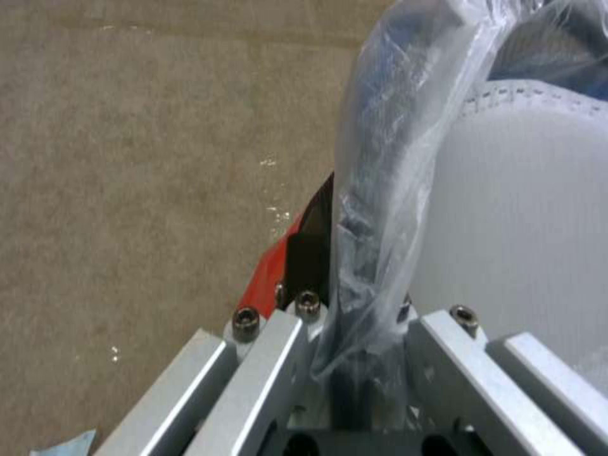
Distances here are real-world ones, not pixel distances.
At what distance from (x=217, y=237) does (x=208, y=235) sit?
17 millimetres

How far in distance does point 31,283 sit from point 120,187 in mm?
173

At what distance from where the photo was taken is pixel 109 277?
0.489m

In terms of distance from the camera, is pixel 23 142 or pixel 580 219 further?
pixel 23 142

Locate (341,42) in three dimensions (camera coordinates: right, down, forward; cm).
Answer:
(10.6, -40.8, 90.5)

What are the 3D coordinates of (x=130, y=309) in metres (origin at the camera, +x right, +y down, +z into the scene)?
(-0.269, 0.094, 0.474)

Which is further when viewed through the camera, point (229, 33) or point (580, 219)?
point (229, 33)

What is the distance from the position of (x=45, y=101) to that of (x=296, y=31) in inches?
24.12

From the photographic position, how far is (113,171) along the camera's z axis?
575 millimetres

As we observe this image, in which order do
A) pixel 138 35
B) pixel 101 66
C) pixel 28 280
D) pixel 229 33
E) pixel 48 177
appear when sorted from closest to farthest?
pixel 28 280
pixel 48 177
pixel 101 66
pixel 138 35
pixel 229 33

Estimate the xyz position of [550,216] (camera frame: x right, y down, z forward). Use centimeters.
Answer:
(13.3, -0.5, 16.7)

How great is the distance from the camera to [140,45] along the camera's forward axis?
74.4 cm

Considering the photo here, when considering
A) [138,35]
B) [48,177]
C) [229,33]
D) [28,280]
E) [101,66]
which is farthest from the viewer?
[229,33]

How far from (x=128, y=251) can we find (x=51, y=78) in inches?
15.07

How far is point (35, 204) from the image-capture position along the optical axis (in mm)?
520

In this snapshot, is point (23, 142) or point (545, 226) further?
point (23, 142)

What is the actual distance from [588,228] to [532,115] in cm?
5.3

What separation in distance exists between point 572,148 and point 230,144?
0.583 m

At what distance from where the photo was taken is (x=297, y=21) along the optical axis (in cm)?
91.3

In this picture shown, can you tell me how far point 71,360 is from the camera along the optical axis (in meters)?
0.429

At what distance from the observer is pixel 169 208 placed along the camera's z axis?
0.563 m

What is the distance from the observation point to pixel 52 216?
0.515m

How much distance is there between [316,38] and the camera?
0.890m
